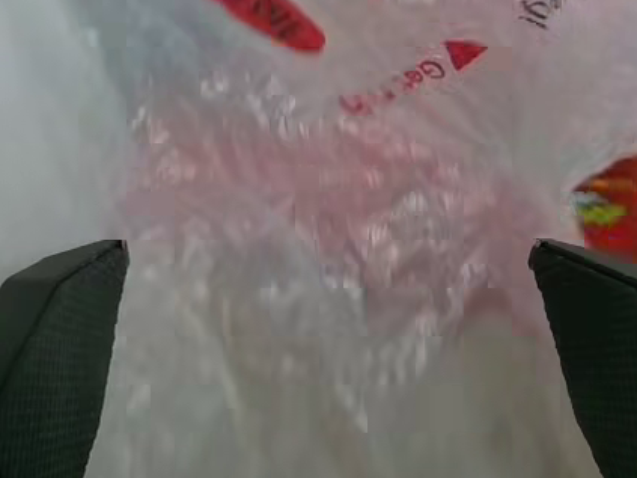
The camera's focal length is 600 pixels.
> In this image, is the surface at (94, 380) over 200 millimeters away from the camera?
No.
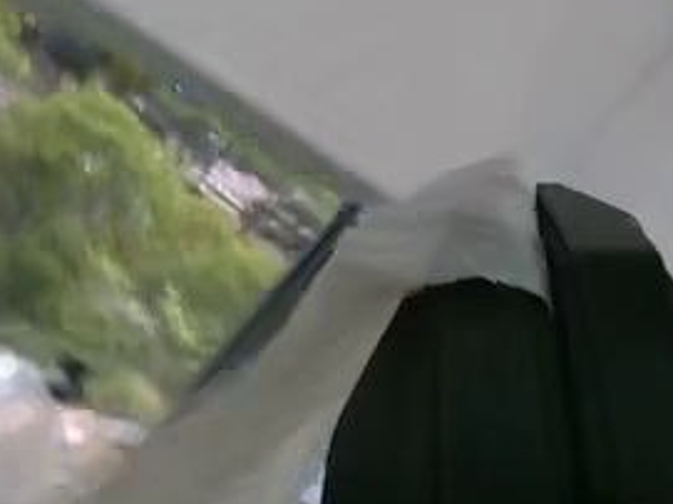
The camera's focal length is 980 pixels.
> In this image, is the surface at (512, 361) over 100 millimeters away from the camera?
No.
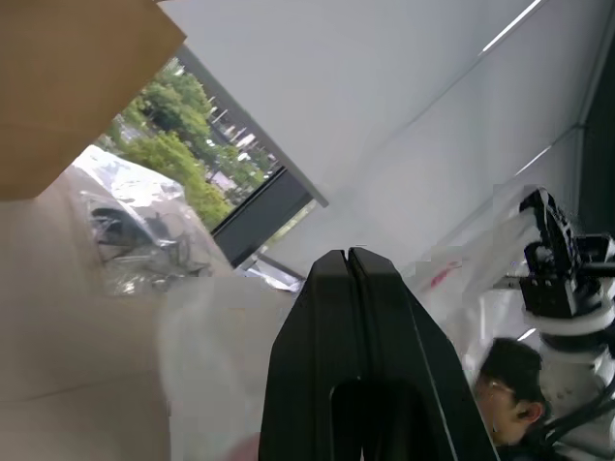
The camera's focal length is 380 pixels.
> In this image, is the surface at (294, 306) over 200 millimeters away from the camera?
No.
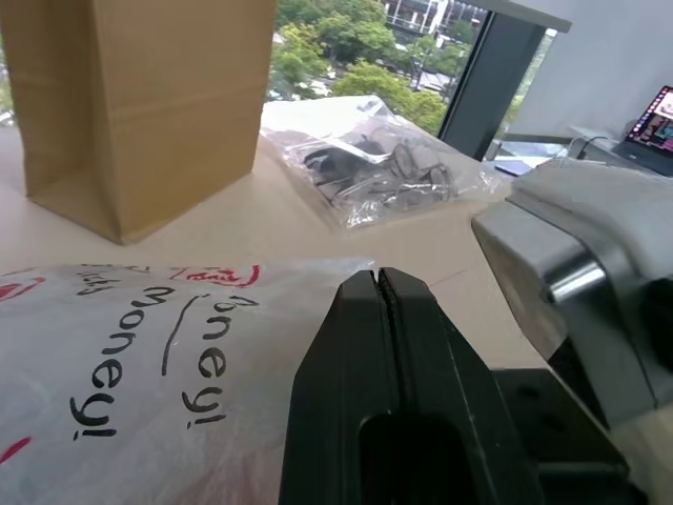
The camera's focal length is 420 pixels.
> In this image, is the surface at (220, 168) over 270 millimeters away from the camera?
Yes.
